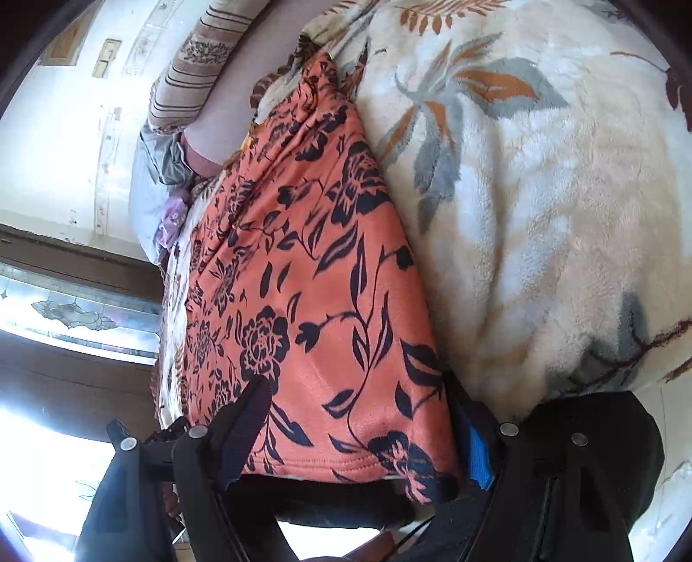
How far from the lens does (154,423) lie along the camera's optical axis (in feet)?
2.93

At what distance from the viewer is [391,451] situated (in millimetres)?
95

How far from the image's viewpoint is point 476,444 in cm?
6.8

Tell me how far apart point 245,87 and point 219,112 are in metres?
0.10

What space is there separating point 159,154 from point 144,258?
815 mm

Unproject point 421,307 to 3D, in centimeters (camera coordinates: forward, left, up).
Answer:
(10.3, -2.8, -0.2)

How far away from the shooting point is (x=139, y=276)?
1127mm

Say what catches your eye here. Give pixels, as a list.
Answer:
- window [78, 311]

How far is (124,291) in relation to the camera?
1.03 meters

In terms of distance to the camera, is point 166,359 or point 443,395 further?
point 166,359

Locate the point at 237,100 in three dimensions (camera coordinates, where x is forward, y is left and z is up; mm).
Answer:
(475, 281, 503)

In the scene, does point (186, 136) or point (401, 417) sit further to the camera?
point (186, 136)

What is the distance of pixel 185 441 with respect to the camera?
0.06 meters

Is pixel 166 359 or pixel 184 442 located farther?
pixel 166 359

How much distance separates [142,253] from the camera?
3.806 ft

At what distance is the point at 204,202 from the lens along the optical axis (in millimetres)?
647

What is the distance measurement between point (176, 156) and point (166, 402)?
28.28 inches

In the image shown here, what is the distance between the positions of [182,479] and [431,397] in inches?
3.27
